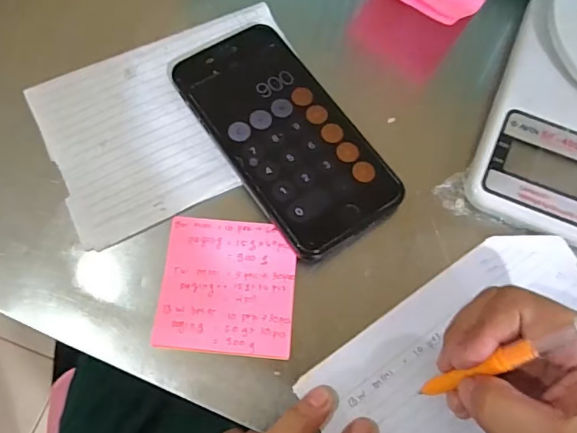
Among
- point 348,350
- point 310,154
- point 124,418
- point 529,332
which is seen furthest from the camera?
point 124,418

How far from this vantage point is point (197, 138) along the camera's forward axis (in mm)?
314

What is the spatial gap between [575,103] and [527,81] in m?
0.030

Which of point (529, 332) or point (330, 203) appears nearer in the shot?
point (529, 332)

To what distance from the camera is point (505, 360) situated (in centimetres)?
22.1

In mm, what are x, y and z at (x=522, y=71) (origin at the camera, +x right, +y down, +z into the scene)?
(145, -90, 308)

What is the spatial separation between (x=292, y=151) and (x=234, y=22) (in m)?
0.109

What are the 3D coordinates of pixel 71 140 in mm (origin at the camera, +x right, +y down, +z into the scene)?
(-139, -48, 304)

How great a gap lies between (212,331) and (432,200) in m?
0.155

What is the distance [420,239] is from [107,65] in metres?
0.233

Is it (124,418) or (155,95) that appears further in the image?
(124,418)

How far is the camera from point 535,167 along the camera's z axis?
0.967 feet

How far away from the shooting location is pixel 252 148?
300 mm

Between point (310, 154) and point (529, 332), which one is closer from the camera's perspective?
point (529, 332)

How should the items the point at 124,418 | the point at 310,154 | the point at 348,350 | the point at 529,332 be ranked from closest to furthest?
the point at 529,332 → the point at 348,350 → the point at 310,154 → the point at 124,418

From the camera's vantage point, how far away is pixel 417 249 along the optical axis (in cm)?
29.3

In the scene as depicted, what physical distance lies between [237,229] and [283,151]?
2.22 inches

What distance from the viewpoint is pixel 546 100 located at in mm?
302

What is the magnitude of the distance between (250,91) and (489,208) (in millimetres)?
164

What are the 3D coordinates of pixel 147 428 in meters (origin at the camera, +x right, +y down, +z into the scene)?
(-0.125, 0.188, 0.421)

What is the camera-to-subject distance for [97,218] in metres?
0.291

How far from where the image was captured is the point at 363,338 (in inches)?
10.80

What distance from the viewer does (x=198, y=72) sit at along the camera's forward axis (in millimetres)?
317
